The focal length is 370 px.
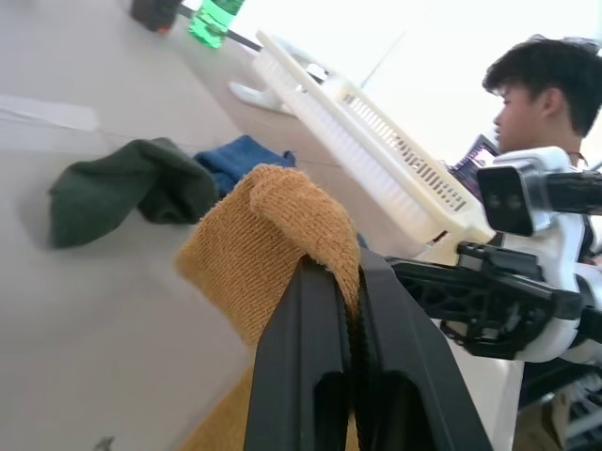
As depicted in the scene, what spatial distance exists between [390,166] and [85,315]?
0.302 m

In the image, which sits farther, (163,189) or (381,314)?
(163,189)

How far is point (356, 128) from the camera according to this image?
15.80 inches

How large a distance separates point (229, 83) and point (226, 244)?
525 mm

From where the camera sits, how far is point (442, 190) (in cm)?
58.0

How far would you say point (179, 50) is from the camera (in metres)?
0.539

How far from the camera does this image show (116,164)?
0.728 ft

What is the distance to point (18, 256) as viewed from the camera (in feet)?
0.585

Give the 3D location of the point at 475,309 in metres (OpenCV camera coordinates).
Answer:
(0.092, 0.043, 0.195)

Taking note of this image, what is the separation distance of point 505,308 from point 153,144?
0.227 metres

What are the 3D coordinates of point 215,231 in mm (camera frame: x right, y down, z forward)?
(-26, 1, 112)

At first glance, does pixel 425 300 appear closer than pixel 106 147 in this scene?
Yes

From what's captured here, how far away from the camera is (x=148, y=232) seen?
0.798 ft

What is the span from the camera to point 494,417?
1.146 ft

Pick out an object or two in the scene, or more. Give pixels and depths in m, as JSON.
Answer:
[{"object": "person", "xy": [541, 93], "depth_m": 0.787}]

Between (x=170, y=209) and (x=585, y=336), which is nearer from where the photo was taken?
(x=585, y=336)

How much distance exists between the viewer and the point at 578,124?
2.574 feet

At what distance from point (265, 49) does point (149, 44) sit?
0.506ft
